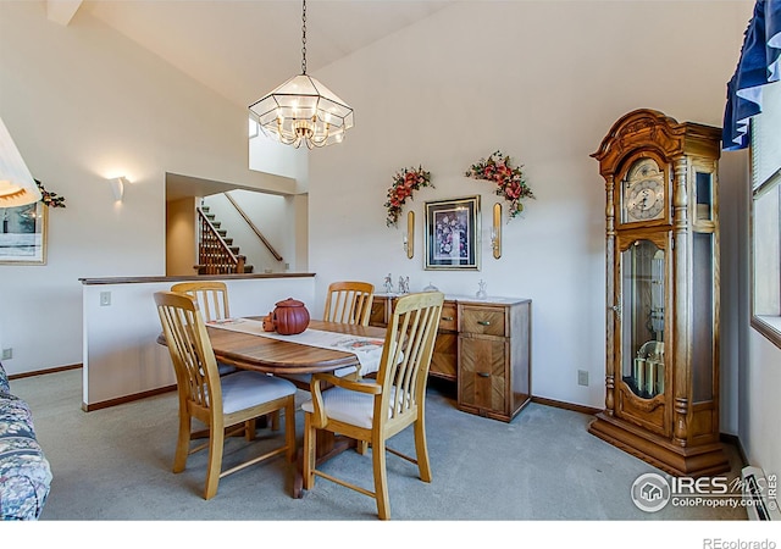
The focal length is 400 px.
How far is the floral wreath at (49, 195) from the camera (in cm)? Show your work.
Opposite edges: (35, 183), (65, 203)
Actual span ≈ 39.1 cm
Span in the image = √((65 − 35)² + (203 − 183)²) = 36 px
Depth = focal length × actual span / span in the image = 400 × 39.1 / 36 = 434.4 cm
